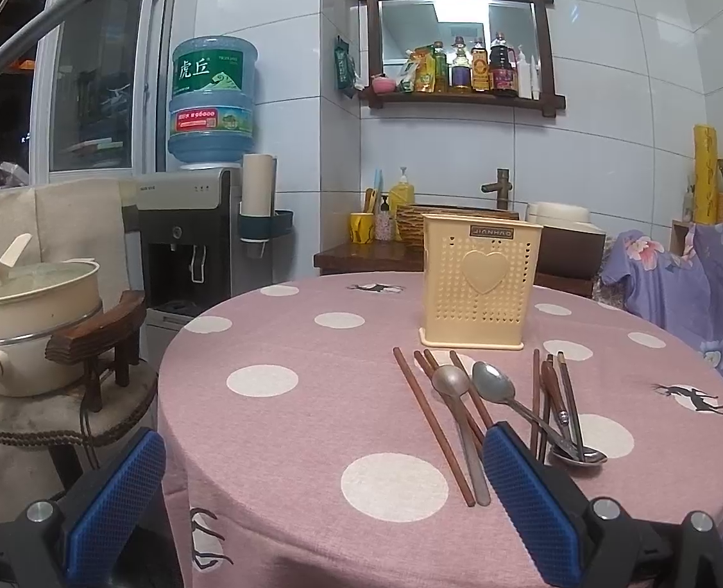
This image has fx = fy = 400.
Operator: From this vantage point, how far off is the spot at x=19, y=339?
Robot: 38.9 cm
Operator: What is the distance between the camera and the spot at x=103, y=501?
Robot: 6.4 cm
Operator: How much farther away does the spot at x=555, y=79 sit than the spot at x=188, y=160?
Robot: 19.4 cm
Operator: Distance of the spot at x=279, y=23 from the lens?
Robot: 104.0 cm
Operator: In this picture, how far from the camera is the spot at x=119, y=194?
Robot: 97.0 cm
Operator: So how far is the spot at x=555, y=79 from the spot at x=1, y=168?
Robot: 178.9 cm
